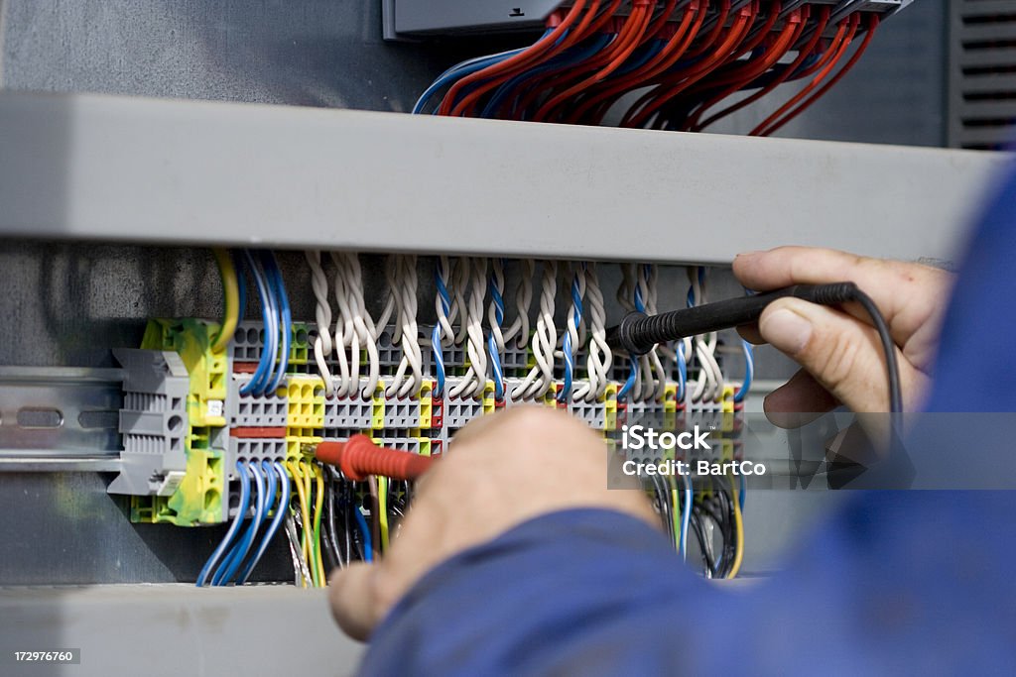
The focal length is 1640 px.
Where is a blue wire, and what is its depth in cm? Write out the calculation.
Position in the image: (268, 331)
Edges: (250, 252), (261, 394)
Size in pixels = √((261 - 250)² + (394 - 252)²) = 142 px
Real size ≈ 5.1 cm
Depth = focal length × real size / size in pixels = 1640 × 5.1 / 142 = 58.9 cm
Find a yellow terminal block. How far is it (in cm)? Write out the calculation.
Position in the image: (200, 425)
Edges: (190, 524), (194, 320)
Size in pixels = √((194 - 190)² + (524 - 320)²) = 204 px
Real size ≈ 7.3 cm
Depth = focal length × real size / size in pixels = 1640 × 7.3 / 204 = 58.7 cm
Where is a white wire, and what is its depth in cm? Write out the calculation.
Position in the image: (360, 322)
Edges: (346, 253), (372, 396)
Size in pixels = √((372 - 346)² + (396 - 253)²) = 145 px
Real size ≈ 5.4 cm
Depth = focal length × real size / size in pixels = 1640 × 5.4 / 145 = 61.1 cm
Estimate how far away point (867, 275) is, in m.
0.509
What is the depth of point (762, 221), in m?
0.598
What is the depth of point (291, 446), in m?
0.602
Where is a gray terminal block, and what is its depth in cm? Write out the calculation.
Position in the image: (153, 422)
Edges: (149, 496), (155, 350)
Size in pixels = √((155 - 149)² + (496 - 350)²) = 146 px
Real size ≈ 5.2 cm
Depth = focal length × real size / size in pixels = 1640 × 5.2 / 146 = 58.4 cm
